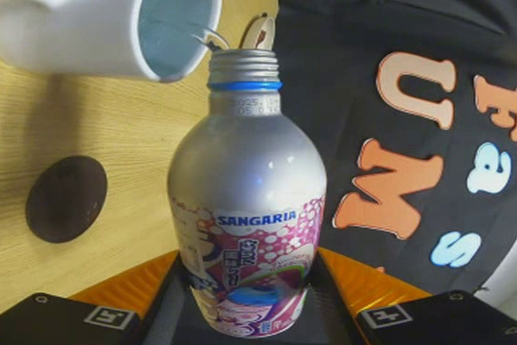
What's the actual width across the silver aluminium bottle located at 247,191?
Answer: about 6.2 cm
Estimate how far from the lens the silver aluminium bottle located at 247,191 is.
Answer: about 9.8 cm
